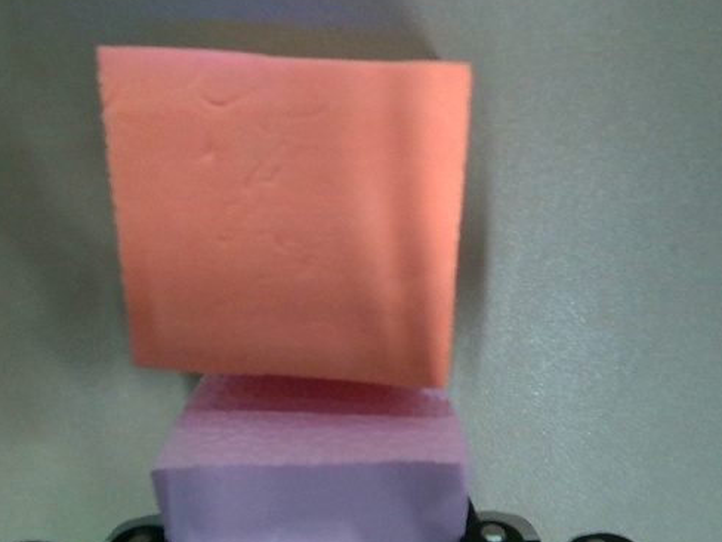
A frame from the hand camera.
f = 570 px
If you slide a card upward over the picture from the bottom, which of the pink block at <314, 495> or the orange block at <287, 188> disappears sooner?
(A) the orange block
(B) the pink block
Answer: B
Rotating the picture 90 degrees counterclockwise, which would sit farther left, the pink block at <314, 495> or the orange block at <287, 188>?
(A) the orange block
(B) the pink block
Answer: A
